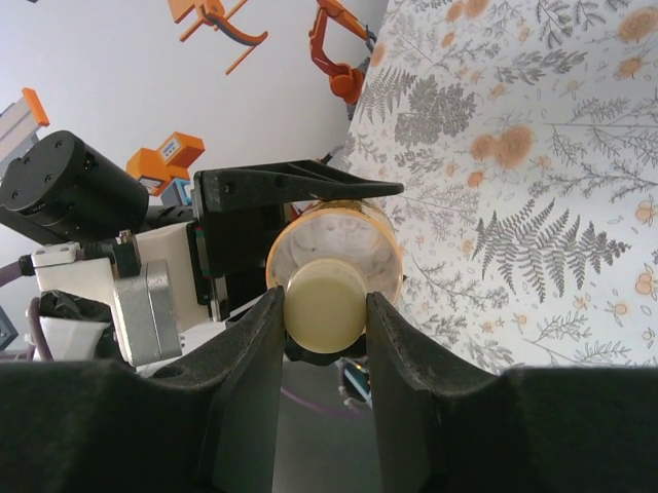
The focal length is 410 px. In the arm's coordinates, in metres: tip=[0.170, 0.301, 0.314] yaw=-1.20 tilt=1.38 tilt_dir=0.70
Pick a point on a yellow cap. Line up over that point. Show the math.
Yellow cap: at (324, 308)
Going straight down, the gripper lands at: (326, 296)
Error right in the picture ~ 0.006 m
Error up in the picture ~ -0.006 m
Picture right, in the arm's axes = (cos(yaw), sin(yaw)) = (cos(-1.20), sin(-1.20)) = (0.362, -0.932)
Picture up, in the arm's axes = (-sin(yaw), cos(yaw)) = (0.932, 0.362)
Move = error right * picture right + error up * picture up = 0.006 * (0.362, -0.932) + (-0.006) * (0.932, 0.362) = (-0.003, -0.008) m
Goal = tip + move = (0.170, 0.301) + (-0.003, -0.008) = (0.167, 0.293) m
Distance to move = sqrt((-0.003)**2 + (-0.008)**2) = 0.009 m
Lined up before the move (within 0.02 m)? 0.009 < 0.02, so yes
